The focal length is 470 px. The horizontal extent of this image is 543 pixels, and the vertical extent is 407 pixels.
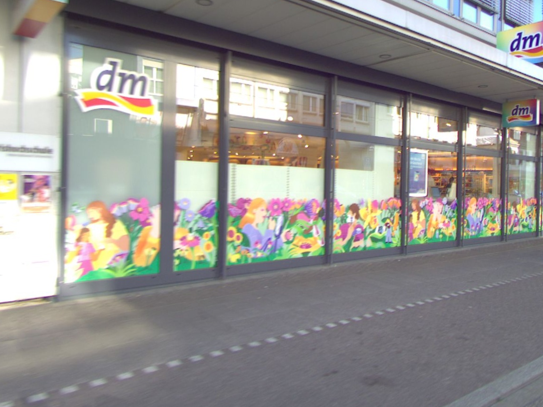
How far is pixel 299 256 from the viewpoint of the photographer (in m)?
7.64

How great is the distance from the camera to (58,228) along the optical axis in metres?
5.48

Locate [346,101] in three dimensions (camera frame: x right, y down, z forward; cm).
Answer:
(152, -199, 929)

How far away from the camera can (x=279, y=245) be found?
7.42 m

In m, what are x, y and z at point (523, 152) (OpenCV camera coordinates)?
(7.54, -1.47, 13.56)

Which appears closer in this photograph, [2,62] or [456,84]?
[2,62]

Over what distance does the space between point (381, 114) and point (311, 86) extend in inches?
75.5

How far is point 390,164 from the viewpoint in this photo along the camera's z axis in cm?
914

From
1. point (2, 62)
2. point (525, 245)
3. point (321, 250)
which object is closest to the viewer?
point (2, 62)

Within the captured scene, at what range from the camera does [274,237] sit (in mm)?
7369

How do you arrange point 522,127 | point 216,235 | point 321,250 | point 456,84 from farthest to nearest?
point 522,127 > point 456,84 > point 321,250 > point 216,235

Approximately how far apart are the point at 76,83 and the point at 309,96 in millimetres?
4525

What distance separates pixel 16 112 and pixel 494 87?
898cm

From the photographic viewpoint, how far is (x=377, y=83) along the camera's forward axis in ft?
28.4

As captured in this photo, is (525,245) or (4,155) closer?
(4,155)

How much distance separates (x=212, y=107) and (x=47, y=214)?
18.8 ft

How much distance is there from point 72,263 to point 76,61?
7.40 ft

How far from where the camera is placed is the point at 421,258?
8824 millimetres

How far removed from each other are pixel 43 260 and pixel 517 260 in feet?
27.1

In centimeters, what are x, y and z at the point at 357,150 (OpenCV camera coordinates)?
(173, -103, 922)

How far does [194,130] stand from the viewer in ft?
34.6

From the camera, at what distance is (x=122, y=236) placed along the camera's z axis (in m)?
5.95
